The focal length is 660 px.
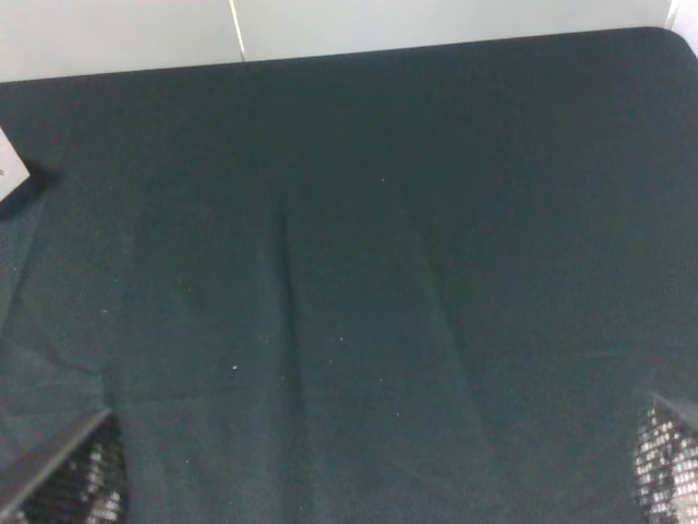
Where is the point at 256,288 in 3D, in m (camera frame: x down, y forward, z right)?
(0.018, 0.461, -0.066)

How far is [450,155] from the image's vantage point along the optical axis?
0.537 m

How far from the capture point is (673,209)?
0.483 metres

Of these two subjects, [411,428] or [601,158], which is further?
[601,158]

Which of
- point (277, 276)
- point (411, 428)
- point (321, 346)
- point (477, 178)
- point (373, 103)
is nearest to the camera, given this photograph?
point (411, 428)

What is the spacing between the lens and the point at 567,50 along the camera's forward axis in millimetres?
621

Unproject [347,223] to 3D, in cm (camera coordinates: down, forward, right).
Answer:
(-3.0, 49.6, -0.3)

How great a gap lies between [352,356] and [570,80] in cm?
33.9

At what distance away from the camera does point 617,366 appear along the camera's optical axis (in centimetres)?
40.5

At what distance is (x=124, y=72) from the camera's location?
25.65 inches

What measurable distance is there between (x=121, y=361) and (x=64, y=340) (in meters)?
0.046

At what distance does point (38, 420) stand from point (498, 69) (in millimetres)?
470

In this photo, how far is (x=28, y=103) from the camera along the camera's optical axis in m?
0.624

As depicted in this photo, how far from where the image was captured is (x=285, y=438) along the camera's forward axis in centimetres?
38.8

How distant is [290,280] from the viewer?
46.4 cm

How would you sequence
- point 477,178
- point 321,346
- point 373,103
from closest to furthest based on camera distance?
point 321,346
point 477,178
point 373,103

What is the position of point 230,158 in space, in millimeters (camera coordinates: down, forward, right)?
(-87, 554, -100)

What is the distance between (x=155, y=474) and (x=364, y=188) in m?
0.257

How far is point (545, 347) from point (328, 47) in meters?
0.378

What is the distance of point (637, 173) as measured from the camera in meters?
0.509

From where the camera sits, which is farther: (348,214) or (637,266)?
(348,214)

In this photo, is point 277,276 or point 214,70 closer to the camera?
point 277,276

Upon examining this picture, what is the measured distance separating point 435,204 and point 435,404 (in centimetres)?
16.7
